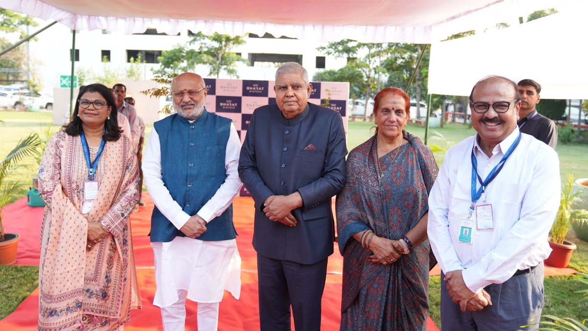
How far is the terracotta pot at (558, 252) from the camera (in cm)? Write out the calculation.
Opposite edges: (544, 263), (575, 244)
Real span ≈ 37.4 cm
Span in the image = √((575 − 544)² + (263 − 244)²) = 36 px
Focal length ≈ 450 px
Distance from the camera = focal length × real span / span in the image = 450 × 37.4 / 36 = 467.5 cm
